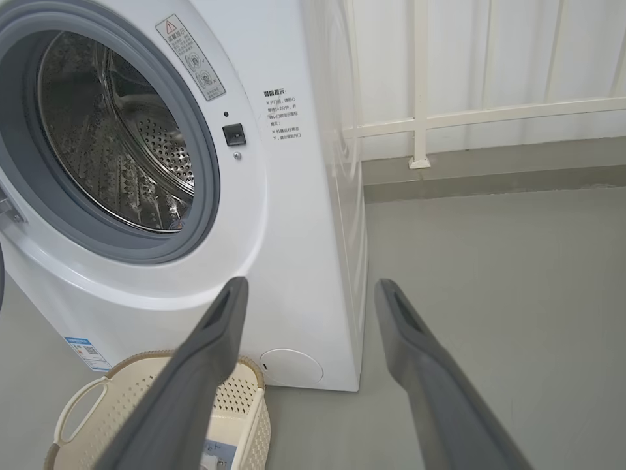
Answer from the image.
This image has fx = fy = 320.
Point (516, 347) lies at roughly 0.566 m from the camera.
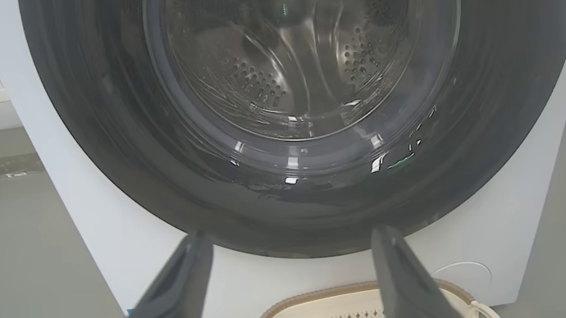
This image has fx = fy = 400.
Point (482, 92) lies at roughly 0.384 m from the camera.
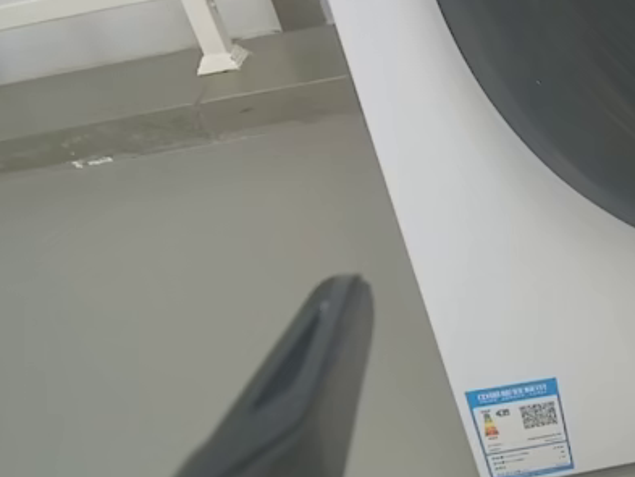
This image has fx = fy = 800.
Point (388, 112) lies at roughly 0.426 m from the camera.
